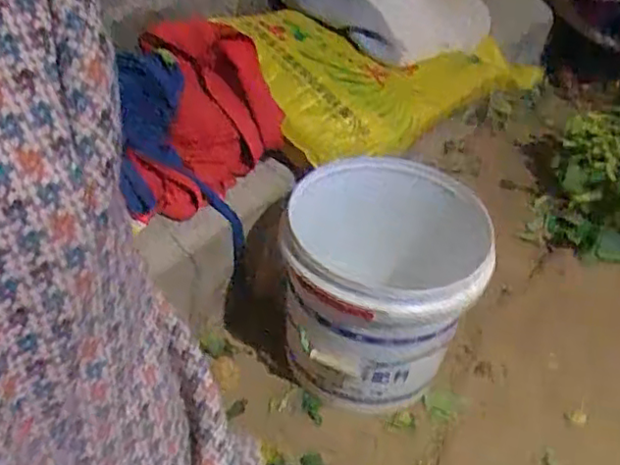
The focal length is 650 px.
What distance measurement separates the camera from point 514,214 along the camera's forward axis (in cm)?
124.1

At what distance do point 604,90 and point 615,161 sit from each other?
1.253 ft

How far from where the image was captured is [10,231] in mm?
177

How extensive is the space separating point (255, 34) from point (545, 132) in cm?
67.5

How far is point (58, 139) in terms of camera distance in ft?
0.61

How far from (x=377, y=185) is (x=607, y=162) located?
576 millimetres

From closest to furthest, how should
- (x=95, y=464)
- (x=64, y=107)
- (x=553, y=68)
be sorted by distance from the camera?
(x=64, y=107) → (x=95, y=464) → (x=553, y=68)

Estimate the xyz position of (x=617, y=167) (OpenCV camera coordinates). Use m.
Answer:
(0.573, -0.122, 1.207)

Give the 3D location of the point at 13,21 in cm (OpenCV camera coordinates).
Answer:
(-8.4, -6.0, 18.3)

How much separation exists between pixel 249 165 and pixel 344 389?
329 millimetres

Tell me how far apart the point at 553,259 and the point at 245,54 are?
0.68 m

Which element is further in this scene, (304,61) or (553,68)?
(553,68)

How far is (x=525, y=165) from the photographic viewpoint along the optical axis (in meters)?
1.31

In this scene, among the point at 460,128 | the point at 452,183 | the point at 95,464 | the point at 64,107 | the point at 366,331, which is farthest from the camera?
the point at 460,128

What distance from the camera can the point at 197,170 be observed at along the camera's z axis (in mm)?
874

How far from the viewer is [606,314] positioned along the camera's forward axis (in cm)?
96.5

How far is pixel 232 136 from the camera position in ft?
2.94

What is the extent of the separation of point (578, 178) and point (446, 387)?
57.0 centimetres

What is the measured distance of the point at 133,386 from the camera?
0.876 feet

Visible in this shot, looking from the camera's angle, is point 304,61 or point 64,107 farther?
point 304,61

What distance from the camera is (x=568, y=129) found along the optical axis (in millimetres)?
1266

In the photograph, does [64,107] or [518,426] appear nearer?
[64,107]

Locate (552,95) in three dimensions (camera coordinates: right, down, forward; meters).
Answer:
(0.593, -0.334, 1.583)
